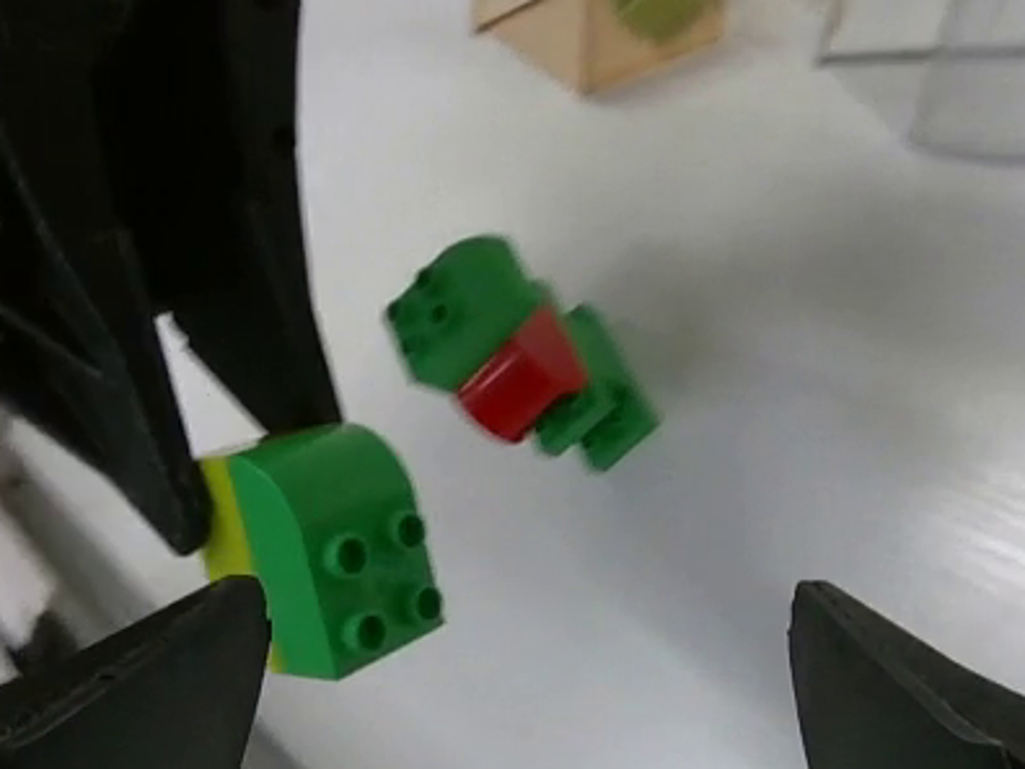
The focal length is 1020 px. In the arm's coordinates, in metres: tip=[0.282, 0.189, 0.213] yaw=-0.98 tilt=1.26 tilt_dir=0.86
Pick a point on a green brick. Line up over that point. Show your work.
Green brick: pixel (324, 495)
Where the gripper would land: (979, 687)
Gap right in the image ≈ -0.062 m
Gap up in the image ≈ 0.028 m
Image right, in the arm's axes = (cos(yaw), sin(yaw)) = (cos(-0.98), sin(-0.98)) = (0.557, -0.830)
Image up, in the arm's axes = (-sin(yaw), cos(yaw)) = (0.830, 0.557)
Move = gap right · image right + gap up · image up = -0.062 · (0.557, -0.830) + 0.028 · (0.830, 0.557) = (-0.011, 0.067) m
Target = tip + move = (0.282, 0.189) + (-0.011, 0.067) = (0.271, 0.256) m
Distance to move = √((-0.011)² + 0.067²) = 0.068 m
Already lined up (within 0.02 m)? 0.068 ≥ 0.02, so no
